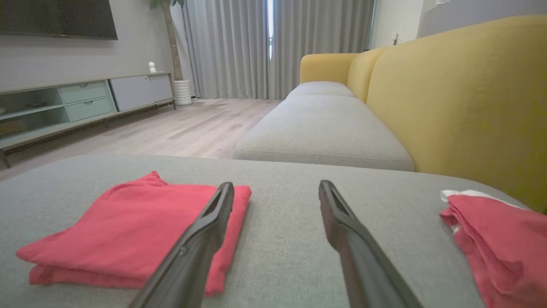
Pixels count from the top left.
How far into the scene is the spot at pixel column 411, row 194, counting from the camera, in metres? Estimated at 0.338 metres.
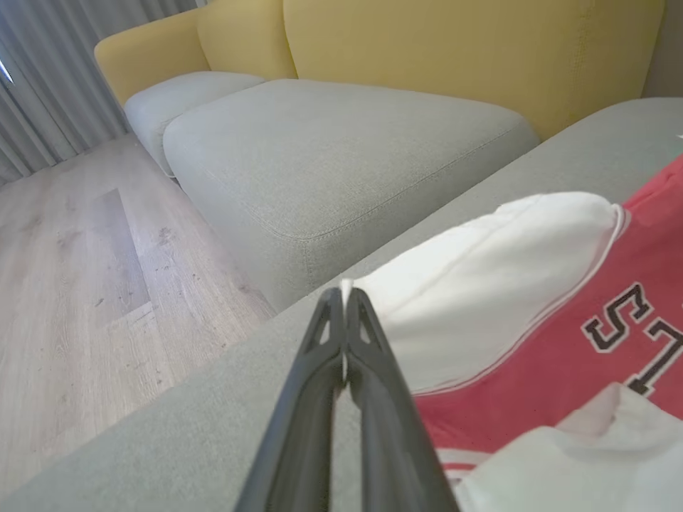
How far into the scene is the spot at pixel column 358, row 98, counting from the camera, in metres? Estimated at 0.876 metres.
